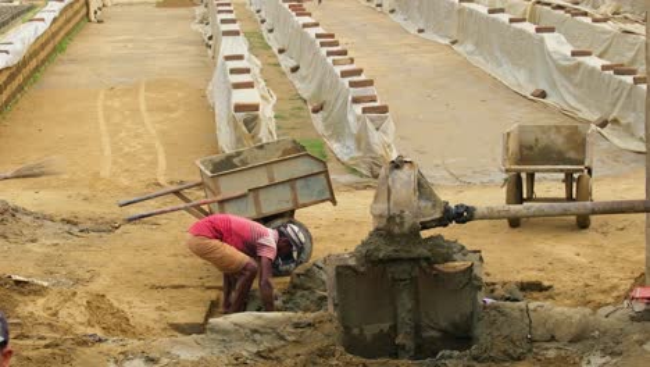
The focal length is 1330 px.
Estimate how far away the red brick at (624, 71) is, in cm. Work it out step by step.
Endpoints: (612, 70), (637, 71)
True span ≈ 40.1 cm
Span in pixels = √((637 - 612)² + (71 - 70)²) = 25 px
Distance from the camera = focal length · true span / span in pixels = 1330 · 40.1 / 25 = 2133.3 cm
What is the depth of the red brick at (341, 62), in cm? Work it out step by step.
Endpoints: (331, 62), (354, 60)
True span ≈ 39.5 cm
Span in pixels = √((354 - 331)² + (62 - 60)²) = 23 px
Distance from the camera = focal length · true span / span in pixels = 1330 · 39.5 / 23 = 2284.1 cm
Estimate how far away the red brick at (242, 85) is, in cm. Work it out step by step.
Endpoints: (231, 86), (254, 84)
True span ≈ 35.6 cm
Span in pixels = √((254 - 231)² + (86 - 84)²) = 23 px
Distance from the camera = focal length · true span / span in pixels = 1330 · 35.6 / 23 = 2058.6 cm
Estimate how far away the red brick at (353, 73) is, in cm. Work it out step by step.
Endpoints: (339, 74), (363, 71)
True span ≈ 39.4 cm
Span in pixels = √((363 - 339)² + (74 - 71)²) = 24 px
Distance from the camera = focal length · true span / span in pixels = 1330 · 39.4 / 24 = 2183.4 cm
